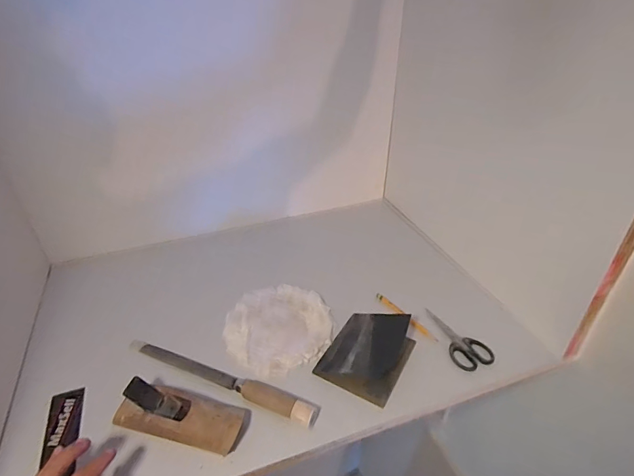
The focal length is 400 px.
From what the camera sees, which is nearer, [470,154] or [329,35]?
[329,35]

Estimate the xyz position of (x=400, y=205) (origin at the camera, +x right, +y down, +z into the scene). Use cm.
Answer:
(21.2, -8.3, 102.3)

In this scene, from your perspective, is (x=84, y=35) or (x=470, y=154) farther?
(x=470, y=154)

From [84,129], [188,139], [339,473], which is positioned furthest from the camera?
[339,473]

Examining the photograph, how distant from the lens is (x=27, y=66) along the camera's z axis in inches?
17.44

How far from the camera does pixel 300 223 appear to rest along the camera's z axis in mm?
1015

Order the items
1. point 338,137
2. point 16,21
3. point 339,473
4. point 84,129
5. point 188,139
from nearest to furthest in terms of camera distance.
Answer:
point 16,21 → point 84,129 → point 188,139 → point 338,137 → point 339,473

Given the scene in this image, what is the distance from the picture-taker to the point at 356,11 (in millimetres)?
816

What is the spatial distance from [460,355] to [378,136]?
21.46 inches

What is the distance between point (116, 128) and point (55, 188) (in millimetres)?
138

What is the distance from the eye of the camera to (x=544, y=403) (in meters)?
0.867

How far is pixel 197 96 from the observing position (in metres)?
0.759

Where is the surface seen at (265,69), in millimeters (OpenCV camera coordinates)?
(-107, -351, 824)

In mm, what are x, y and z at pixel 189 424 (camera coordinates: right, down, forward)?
(-161, 234, 496)

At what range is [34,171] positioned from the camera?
533mm

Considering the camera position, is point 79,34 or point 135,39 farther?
point 135,39

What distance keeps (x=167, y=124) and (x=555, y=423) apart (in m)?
0.980

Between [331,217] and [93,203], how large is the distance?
53.8cm

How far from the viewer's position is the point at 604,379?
0.782 metres

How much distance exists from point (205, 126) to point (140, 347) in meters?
0.439

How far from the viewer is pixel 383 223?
3.336 feet

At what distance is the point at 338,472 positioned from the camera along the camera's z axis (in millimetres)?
1881

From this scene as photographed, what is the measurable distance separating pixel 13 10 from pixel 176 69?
0.311 metres
